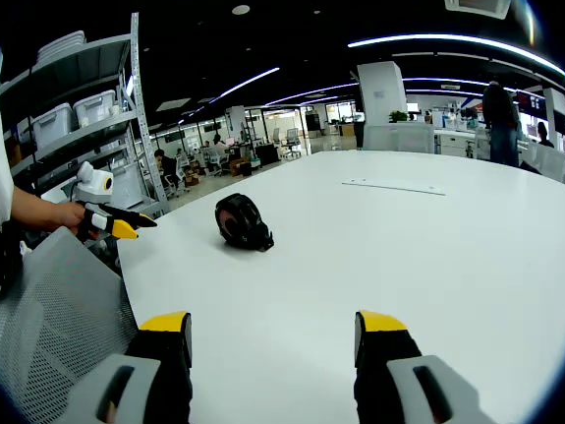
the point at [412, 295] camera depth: 18.2 centimeters
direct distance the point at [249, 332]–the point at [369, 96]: 560.3 centimeters
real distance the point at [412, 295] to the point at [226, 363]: 20.3 centimeters
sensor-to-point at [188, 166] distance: 499.0 centimeters
